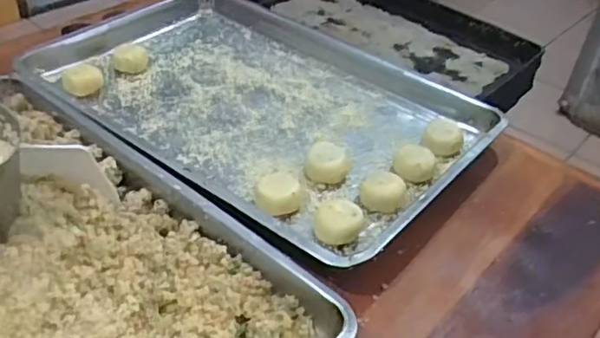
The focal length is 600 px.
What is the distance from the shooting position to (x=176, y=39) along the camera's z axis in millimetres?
991

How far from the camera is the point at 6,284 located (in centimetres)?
46.3

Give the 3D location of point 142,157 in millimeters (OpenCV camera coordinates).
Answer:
(-177, -13, 675)

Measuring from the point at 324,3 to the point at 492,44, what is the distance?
1.308 feet

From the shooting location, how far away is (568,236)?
706 millimetres

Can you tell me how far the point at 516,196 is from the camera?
75.7 cm

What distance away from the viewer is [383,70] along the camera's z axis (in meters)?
0.942

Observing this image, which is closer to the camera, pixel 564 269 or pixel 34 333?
pixel 34 333

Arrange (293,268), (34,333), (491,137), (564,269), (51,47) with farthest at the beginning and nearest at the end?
1. (51,47)
2. (491,137)
3. (564,269)
4. (293,268)
5. (34,333)

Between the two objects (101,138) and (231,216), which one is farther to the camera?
(101,138)

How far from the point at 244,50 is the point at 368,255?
513 millimetres

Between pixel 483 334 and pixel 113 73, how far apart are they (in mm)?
634

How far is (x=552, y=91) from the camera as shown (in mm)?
2481

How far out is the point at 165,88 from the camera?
87.9cm

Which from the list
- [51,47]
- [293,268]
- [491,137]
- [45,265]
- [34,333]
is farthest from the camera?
[51,47]

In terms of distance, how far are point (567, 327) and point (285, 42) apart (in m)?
0.625

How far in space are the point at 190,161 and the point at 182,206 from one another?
12.1 cm

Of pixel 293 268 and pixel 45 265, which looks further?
pixel 293 268

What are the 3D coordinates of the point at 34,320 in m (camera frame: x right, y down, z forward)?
(-0.198, 0.113, 0.447)

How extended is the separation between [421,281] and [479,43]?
826mm

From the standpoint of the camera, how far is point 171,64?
3.058 feet

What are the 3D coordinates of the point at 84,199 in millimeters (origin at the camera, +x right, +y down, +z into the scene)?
(-208, 30, 579)

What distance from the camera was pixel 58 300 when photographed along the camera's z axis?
18.55 inches
